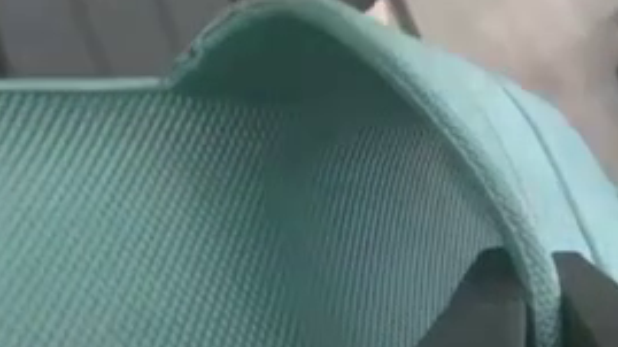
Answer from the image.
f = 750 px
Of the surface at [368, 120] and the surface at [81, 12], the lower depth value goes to the surface at [368, 120].
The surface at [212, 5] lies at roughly 23.8 cm from the camera.
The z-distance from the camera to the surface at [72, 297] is 13.3 cm.
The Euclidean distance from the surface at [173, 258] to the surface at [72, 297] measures 1.7 cm.
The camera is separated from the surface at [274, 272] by 13.8 cm.
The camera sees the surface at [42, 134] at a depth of 13.9 cm.
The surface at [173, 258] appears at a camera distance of 13.8 cm.
